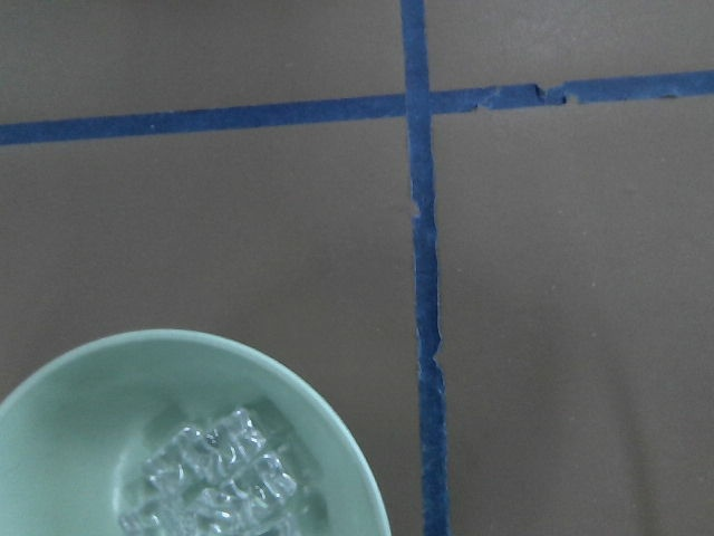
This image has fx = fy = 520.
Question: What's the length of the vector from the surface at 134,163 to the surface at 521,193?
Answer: 0.163 m

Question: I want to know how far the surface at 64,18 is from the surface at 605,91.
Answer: 0.239 m

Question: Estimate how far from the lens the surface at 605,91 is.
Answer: 0.206 m

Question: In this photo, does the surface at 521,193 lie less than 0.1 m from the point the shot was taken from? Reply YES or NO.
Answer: NO

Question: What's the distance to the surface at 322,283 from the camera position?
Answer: 0.208 m

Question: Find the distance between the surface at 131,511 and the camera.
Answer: 0.196 m

